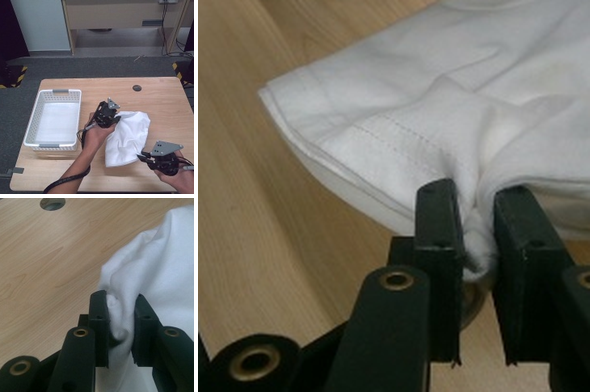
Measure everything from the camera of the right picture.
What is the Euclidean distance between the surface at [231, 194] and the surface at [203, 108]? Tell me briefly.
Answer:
Estimated: 70 millimetres.
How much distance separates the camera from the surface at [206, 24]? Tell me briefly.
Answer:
Maybe 307 millimetres.
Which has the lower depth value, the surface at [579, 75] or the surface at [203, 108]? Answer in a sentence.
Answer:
That would be the surface at [579, 75].
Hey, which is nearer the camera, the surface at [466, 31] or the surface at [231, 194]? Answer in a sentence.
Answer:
The surface at [466, 31] is closest.
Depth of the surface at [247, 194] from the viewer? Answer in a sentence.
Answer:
I'd say 232 millimetres.
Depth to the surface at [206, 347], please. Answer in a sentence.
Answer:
Its depth is about 193 millimetres.
